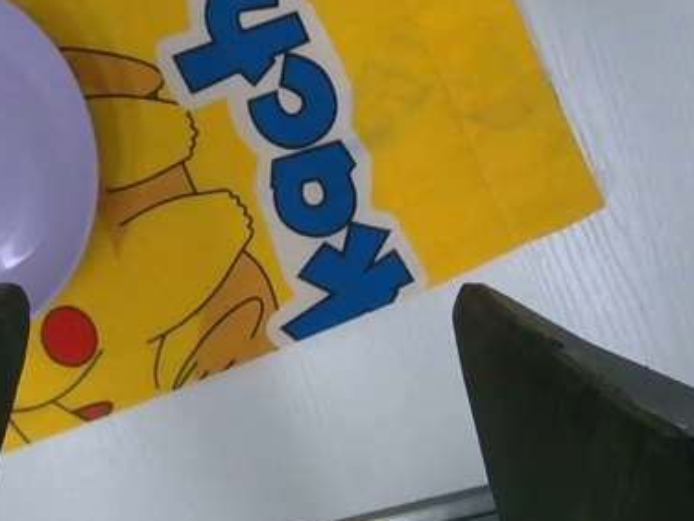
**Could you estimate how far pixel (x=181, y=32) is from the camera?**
35.2 centimetres

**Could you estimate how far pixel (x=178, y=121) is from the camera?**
36.2 centimetres

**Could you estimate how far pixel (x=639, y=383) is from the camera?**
10.1 centimetres

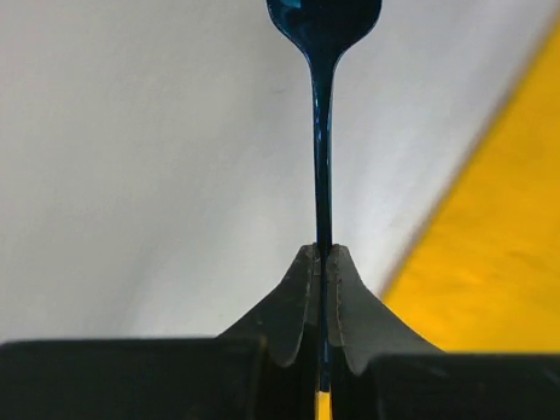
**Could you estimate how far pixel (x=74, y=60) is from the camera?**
20.9 centimetres

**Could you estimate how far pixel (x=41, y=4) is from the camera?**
20.0 centimetres

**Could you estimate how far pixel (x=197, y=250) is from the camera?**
24.4 centimetres

